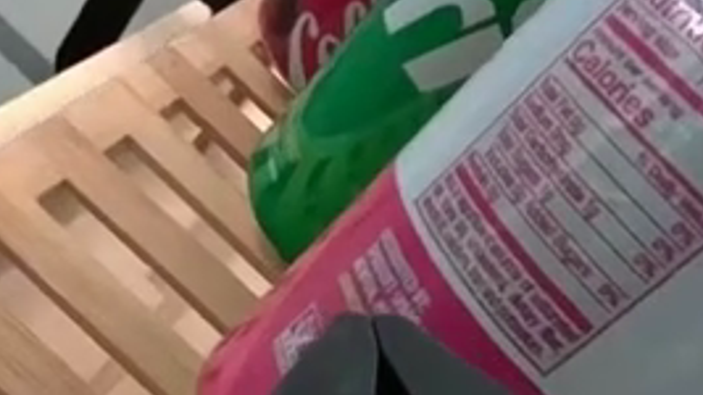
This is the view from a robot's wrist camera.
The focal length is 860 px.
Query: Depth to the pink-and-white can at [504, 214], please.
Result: 0.126 m
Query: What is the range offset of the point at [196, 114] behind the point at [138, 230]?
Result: 0.040 m
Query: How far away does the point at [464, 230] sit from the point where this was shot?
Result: 0.130 m
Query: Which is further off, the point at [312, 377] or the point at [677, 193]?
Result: the point at [677, 193]
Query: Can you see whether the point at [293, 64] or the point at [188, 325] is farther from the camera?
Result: the point at [293, 64]
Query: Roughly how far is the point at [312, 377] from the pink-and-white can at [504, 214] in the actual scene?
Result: 0.052 m
